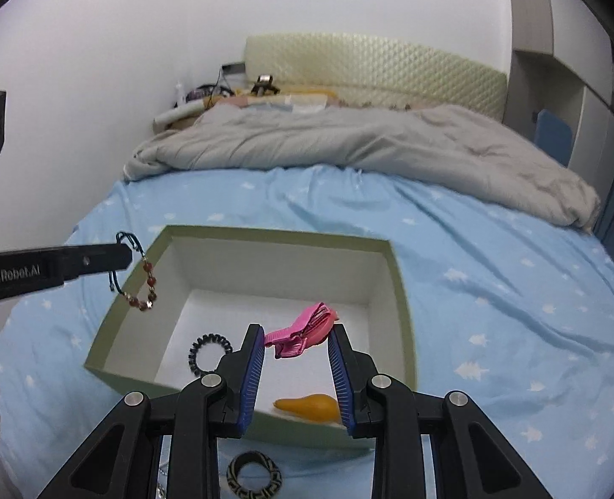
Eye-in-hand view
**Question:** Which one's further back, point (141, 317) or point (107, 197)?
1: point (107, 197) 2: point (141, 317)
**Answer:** 1: point (107, 197)

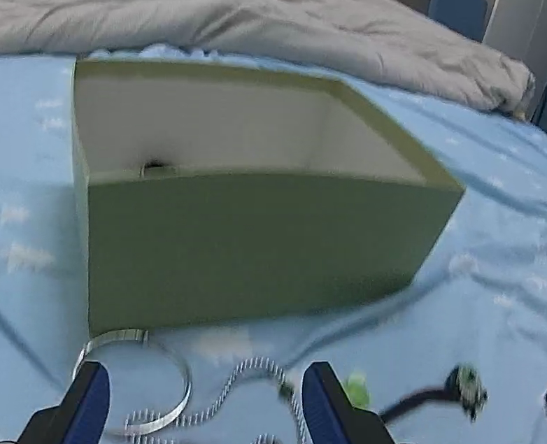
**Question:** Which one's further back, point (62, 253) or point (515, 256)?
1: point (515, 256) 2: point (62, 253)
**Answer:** 1: point (515, 256)

